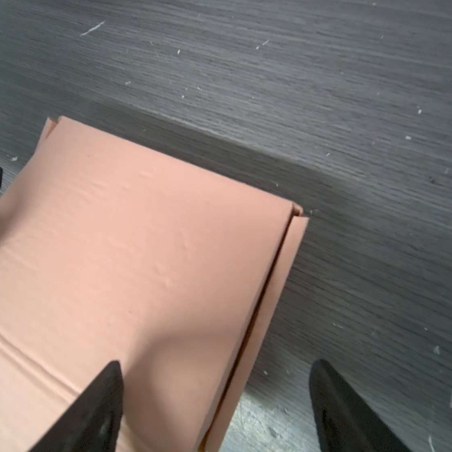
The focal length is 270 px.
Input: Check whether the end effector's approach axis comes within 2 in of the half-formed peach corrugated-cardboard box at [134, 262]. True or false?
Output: True
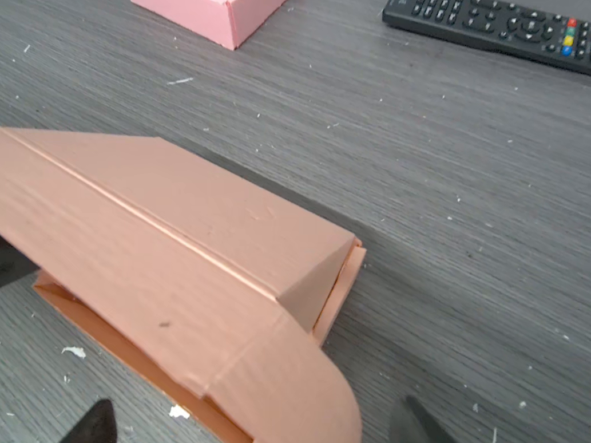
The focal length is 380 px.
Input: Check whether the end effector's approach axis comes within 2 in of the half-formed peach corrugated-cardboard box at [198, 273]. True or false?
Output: True
